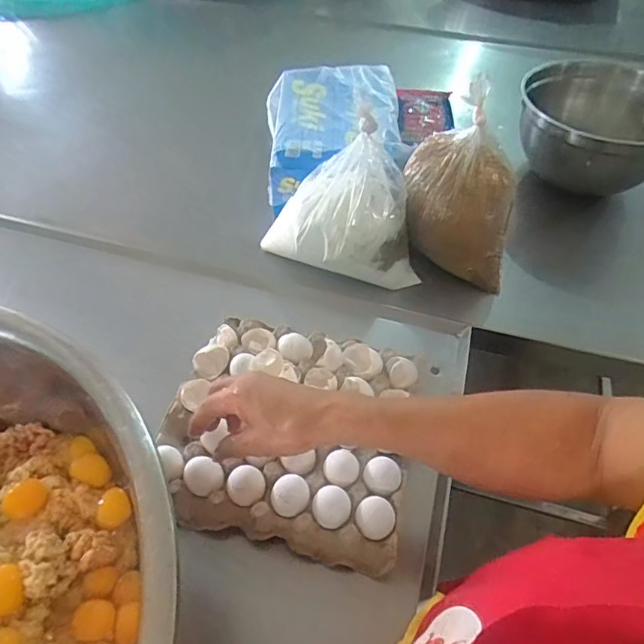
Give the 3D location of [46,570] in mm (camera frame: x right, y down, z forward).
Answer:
(-237, 214, 426)

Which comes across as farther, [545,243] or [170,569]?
[545,243]

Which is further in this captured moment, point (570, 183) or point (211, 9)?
point (211, 9)

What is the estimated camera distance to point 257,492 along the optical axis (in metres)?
0.538

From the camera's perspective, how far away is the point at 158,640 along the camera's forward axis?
0.333m

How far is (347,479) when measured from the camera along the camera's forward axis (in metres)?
0.548

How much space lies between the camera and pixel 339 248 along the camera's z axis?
0.758 metres

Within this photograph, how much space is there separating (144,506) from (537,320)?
65.4cm

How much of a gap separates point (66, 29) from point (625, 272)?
5.331 feet

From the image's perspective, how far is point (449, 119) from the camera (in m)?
1.103

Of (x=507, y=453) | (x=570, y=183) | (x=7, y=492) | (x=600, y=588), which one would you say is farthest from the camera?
(x=570, y=183)

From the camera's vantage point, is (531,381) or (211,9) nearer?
(531,381)

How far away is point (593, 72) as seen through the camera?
1056mm

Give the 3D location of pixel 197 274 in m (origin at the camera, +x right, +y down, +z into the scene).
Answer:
(-0.203, -0.078, 0.810)

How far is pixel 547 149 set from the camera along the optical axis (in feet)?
3.030

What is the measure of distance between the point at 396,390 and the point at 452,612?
32.2 cm

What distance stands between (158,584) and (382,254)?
55.4 centimetres

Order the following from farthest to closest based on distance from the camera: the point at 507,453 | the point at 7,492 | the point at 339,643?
the point at 339,643 → the point at 7,492 → the point at 507,453

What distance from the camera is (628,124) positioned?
1054mm

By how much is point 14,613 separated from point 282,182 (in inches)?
26.90

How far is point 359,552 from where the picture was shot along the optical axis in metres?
0.525

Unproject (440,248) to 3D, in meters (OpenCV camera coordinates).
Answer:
(0.191, -0.119, 0.797)

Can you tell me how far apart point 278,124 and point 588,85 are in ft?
2.260
